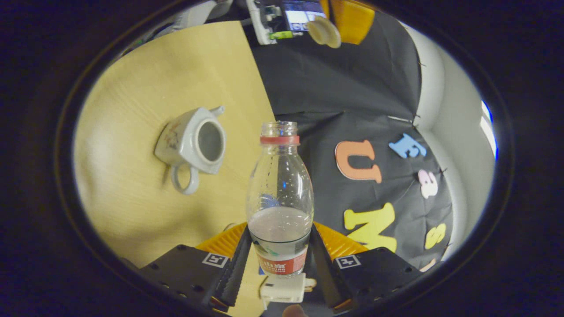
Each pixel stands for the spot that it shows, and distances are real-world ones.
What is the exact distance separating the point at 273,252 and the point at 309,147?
32.21 inches

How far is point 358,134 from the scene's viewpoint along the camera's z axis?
0.938 metres

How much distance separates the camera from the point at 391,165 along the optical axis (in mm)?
775

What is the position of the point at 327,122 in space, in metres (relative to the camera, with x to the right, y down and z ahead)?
(0.333, -0.339, 1.003)

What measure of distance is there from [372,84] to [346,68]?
0.279 m

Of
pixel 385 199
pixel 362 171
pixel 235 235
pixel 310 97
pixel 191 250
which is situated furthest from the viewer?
pixel 310 97

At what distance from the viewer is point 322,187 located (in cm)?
71.1

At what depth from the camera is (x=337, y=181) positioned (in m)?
0.728

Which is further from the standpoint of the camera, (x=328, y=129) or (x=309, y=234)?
(x=328, y=129)

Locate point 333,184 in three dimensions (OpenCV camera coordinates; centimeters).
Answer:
(26.8, 14.0, 71.8)

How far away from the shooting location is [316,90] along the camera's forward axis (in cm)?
89.0

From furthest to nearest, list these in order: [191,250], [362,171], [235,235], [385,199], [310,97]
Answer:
[310,97]
[362,171]
[385,199]
[235,235]
[191,250]

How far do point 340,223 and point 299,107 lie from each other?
3.045ft

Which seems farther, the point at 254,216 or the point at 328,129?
the point at 328,129

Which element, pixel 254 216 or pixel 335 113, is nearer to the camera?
pixel 254 216

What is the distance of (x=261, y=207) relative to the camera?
4.12 inches

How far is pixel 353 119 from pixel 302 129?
460 millimetres

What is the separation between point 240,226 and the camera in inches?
4.77

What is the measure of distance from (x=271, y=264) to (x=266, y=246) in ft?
0.132

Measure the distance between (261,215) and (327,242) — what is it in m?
0.059

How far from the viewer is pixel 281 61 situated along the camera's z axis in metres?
0.721

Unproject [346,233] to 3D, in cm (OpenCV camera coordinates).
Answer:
(30.2, 39.0, 54.8)

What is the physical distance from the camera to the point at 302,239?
108 mm
